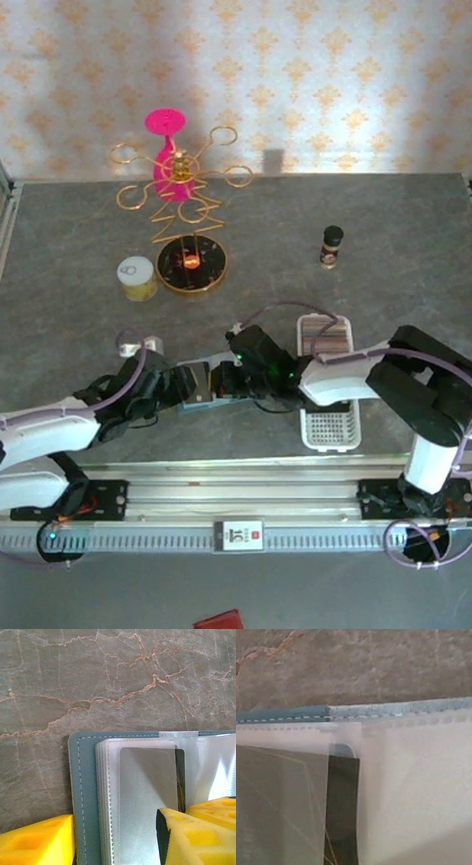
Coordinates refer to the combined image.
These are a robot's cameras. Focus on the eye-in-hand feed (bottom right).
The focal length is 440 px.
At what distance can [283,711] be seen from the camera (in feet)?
0.397

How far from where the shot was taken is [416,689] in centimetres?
9.5

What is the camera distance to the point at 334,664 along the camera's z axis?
111 millimetres

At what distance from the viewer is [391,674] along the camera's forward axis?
3.93 inches

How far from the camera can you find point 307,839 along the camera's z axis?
0.337 feet

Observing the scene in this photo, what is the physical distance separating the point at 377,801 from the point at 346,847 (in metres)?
0.013

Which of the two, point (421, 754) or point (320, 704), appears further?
point (320, 704)

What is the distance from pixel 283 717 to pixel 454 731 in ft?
0.174

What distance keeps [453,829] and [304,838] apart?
3.8 cm

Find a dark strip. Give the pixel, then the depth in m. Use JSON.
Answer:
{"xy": [342, 841], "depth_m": 0.096}

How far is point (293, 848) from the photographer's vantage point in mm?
105

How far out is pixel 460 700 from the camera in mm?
89

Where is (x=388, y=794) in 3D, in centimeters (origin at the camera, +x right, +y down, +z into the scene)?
(0.7, 1.0, 9.0)

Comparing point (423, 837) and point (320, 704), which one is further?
point (320, 704)

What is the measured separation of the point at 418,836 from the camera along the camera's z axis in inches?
3.36

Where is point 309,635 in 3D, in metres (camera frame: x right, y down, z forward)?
(-0.011, -0.028, 0.117)

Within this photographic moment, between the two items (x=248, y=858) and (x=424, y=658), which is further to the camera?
(x=248, y=858)
